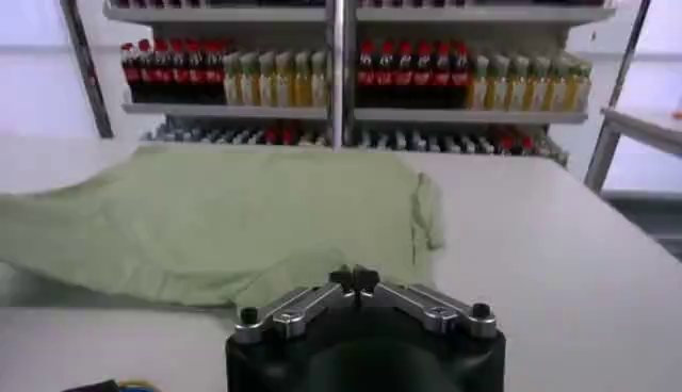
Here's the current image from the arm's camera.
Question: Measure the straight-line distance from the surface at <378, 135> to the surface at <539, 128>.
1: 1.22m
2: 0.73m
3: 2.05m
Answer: 2

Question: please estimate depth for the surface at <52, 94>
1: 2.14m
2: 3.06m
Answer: 1

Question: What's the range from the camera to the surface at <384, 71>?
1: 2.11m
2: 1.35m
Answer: 2

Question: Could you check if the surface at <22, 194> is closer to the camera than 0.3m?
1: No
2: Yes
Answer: 1

